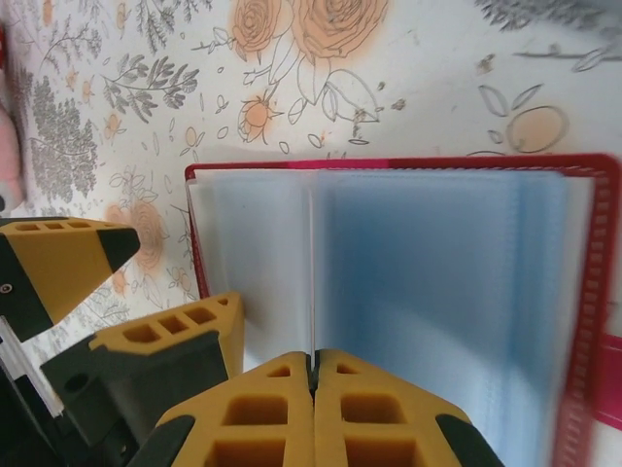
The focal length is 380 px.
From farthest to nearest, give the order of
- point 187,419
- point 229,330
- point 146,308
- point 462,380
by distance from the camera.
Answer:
point 146,308 > point 229,330 > point 462,380 > point 187,419

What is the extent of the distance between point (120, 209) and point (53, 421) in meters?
0.160

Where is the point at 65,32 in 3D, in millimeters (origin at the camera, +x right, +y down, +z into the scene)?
(-181, -147, 279)

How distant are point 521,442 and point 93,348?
0.412 ft

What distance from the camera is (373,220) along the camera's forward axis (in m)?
0.125

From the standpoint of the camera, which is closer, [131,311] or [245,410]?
[245,410]

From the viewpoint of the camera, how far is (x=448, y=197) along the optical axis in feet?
0.356

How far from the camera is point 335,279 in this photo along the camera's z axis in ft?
0.447

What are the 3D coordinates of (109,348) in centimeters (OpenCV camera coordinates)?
(-6.1, 3.5, 11.4)

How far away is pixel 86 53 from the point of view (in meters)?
0.260

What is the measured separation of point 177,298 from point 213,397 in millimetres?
159

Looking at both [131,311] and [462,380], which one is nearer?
[462,380]

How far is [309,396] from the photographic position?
0.230ft

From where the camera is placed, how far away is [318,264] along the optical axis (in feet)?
0.457

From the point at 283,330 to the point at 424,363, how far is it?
5.9 centimetres

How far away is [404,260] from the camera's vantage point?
0.119 meters

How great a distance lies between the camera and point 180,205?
0.204m
